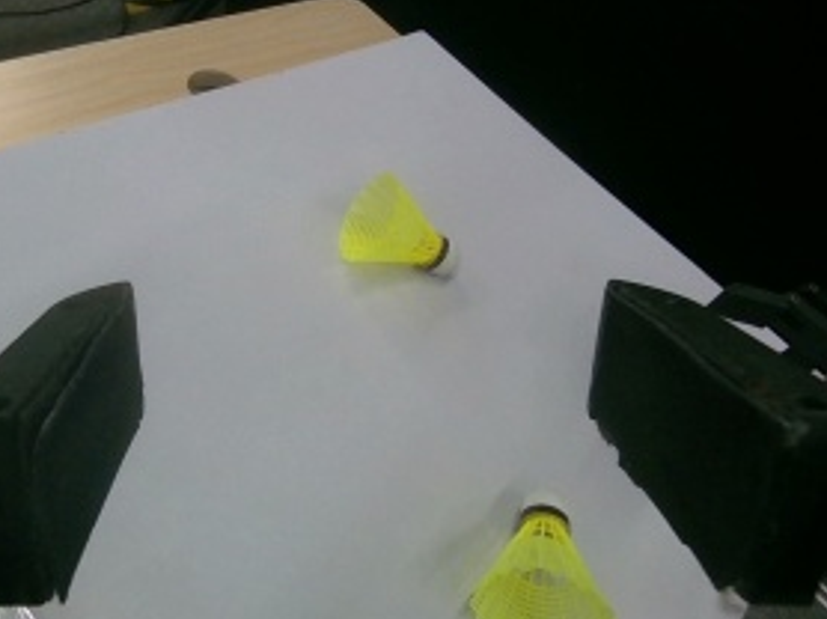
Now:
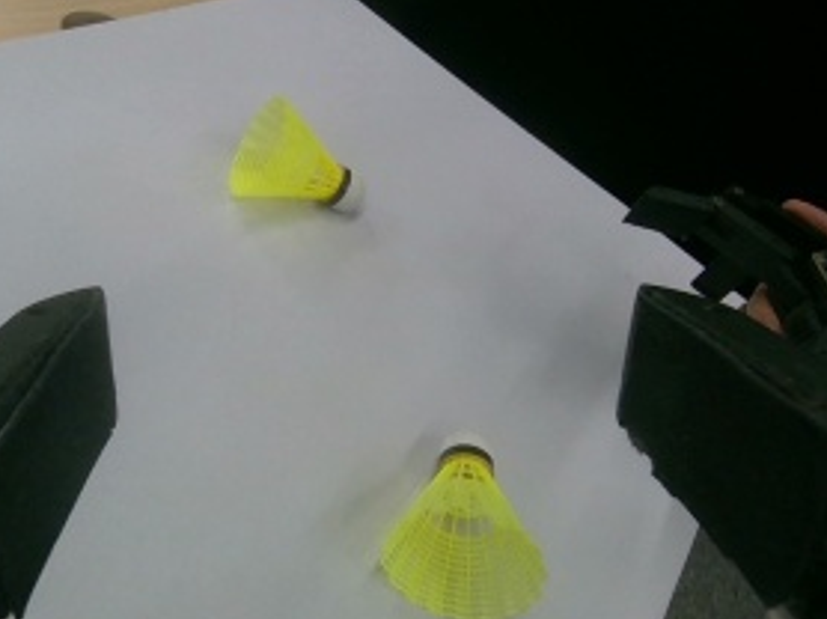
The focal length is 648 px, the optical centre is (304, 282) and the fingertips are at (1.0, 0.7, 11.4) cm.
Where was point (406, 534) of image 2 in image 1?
[491, 581]
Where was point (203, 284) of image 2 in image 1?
[318, 343]
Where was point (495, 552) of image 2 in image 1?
[570, 603]
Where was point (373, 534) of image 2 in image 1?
[462, 577]
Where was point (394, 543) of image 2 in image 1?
[480, 588]
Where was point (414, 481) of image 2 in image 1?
[499, 532]
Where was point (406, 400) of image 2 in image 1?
[492, 457]
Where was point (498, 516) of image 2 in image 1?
[574, 574]
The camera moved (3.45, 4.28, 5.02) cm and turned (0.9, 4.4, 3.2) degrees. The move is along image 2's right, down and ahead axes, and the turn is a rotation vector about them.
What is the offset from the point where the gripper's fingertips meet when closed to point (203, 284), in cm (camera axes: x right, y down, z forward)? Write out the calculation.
Match in image 1: (318, 343)
Lens distortion: small
Without the rotation = (318, 343) rotated by (-0.9, -4.4, -3.2) degrees = (272, 354)
Disparity in y = 354 − 284 = 70 px
Pixels from centre = 354 − 282 = 72 px
Depth = (focal length × move down − pixels from centre × move ahead) ÷ disparity = (648 × 4.28 − 72 × 5.02) ÷ 70 = (2773.44 − 361.44) ÷ 70 = 2412 ÷ 70 = 34.5 cm
Right of the camera = (x − centre x) × depth ÷ focal length = (203 − 304) × 34.5 ÷ 648 = -5.4 cm
Down from the camera = (y − centre y) × depth ÷ focal length = (284 − 282) × 34.5 ÷ 648 = 0.1 cm
Offset = (right, down, depth) − fingertips = (-5.4, 0.1, 34.5) − (1.0, 0.7, 11.4) = (-6.4, -0.6, 23.1) cm
Between the fingers? no
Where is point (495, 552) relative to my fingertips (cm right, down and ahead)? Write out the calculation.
Match in image 1: (570, 603)
Lens distortion: small
Without the rotation = (570, 603) rotated by (-0.9, -4.4, -3.2) degrees = (532, 593)
Disparity in y = 593 − 552 = 41 px
Pixels from centre = 593 − 282 = 311 px
Depth = (focal length × move down − pixels from centre × move ahead) ÷ disparity = (648 × 4.28 − 311 × 5.02) ÷ 41 = (2773.44 − 1561.22) ÷ 41 = 1212.22 ÷ 41 = 29.6 cm
Right of the camera = (x − centre x) × depth ÷ focal length = (495 − 304) × 29.6 ÷ 648 = 8.7 cm
Down from the camera = (y − centre y) × depth ÷ focal length = (552 − 282) × 29.6 ÷ 648 = 12.3 cm
Offset = (right, down, depth) − fingertips = (8.7, 12.3, 29.6) − (1.0, 0.7, 11.4) = (7.7, 11.6, 18.2) cm
Between the fingers? no
